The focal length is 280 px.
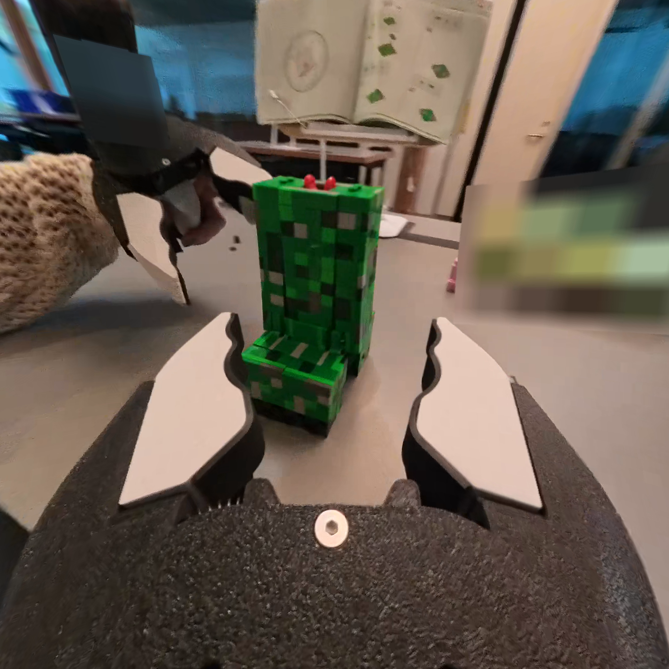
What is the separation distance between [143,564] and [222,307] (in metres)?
0.297

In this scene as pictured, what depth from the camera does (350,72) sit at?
0.473m

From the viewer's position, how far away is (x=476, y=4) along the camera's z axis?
0.432 m

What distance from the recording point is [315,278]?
167mm

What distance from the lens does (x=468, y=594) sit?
42mm

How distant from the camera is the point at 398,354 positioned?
0.878 ft

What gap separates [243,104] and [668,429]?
5.368 metres

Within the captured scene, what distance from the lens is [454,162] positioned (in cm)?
331.5

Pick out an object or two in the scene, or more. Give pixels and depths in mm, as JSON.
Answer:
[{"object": "open instruction booklet", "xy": [362, 65], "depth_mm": 470}, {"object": "cream knit sleeve", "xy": [43, 235], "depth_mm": 232}]

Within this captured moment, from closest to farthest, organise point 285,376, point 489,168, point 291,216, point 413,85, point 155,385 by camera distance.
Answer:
point 155,385 → point 291,216 → point 285,376 → point 413,85 → point 489,168

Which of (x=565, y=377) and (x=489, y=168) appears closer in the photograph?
(x=565, y=377)

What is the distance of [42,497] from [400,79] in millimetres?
641

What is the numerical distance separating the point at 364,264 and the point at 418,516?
125mm

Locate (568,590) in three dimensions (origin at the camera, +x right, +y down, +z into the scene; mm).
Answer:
(38, 42, 46)

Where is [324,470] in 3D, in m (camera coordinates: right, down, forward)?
(-0.006, 0.085, 0.174)

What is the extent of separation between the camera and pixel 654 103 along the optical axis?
2.479 metres

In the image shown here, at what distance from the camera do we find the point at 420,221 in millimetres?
651

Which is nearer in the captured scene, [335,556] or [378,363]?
[335,556]
